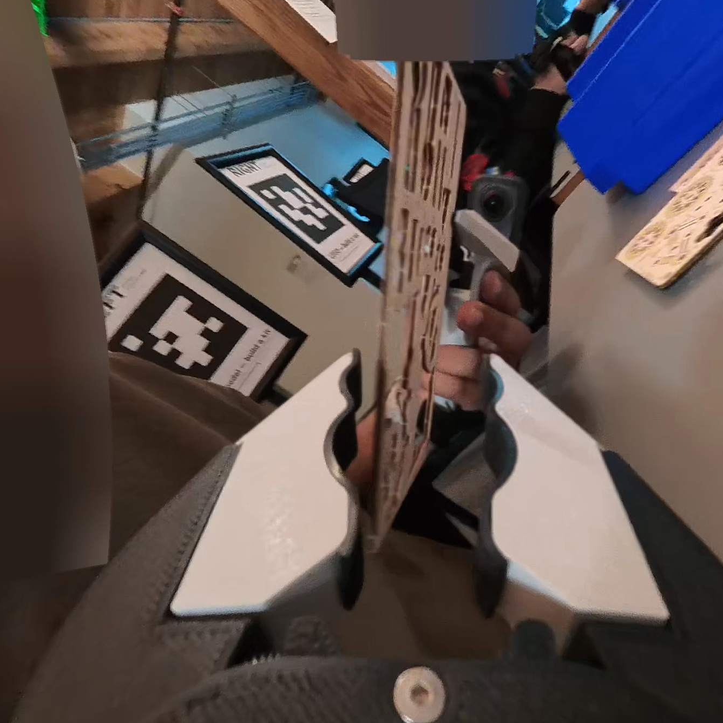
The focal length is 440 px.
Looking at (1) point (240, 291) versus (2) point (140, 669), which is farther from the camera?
(1) point (240, 291)

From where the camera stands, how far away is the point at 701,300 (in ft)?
0.731

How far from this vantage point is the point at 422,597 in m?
0.258

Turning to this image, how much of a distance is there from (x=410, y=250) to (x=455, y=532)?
1.251ft

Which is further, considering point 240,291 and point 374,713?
point 240,291

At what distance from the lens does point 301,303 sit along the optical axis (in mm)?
4226

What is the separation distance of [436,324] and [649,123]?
32.1cm

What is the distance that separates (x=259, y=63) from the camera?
4.943 meters

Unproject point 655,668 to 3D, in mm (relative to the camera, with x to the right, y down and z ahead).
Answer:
(38, 39, 48)

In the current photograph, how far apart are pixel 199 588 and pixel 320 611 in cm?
1.9

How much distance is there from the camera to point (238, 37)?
4.413 m

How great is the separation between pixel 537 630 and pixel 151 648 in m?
0.052

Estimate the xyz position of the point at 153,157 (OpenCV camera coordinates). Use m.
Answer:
(-1.748, -1.745, 4.275)

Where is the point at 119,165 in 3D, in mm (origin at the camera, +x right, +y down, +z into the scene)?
(-2013, -1649, 4252)

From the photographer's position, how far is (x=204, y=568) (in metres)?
0.070

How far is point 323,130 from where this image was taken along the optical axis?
5.284m

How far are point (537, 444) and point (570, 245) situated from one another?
18.04 inches

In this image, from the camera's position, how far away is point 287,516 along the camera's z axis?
7.7 centimetres

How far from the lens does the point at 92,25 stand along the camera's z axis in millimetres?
3423

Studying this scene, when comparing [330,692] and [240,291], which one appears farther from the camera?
[240,291]

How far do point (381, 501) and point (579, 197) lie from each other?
0.572 m
